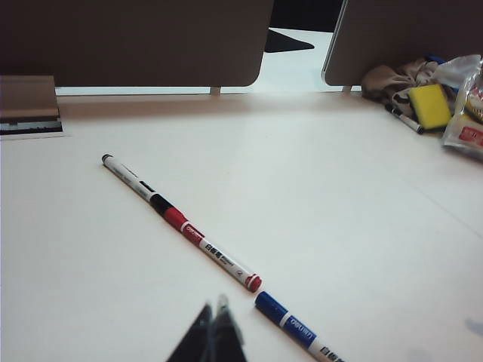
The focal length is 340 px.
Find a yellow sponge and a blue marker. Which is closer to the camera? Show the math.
Yellow sponge: pixel (428, 101), depth ≈ 81.1 cm
Blue marker: pixel (274, 311), depth ≈ 32.3 cm
Comparison: 32.3 < 81.1
Closer: blue marker
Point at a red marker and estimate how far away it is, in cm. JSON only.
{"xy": [252, 282], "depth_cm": 34.8}
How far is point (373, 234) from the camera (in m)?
0.465
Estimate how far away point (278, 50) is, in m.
1.220
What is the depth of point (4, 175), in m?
0.433
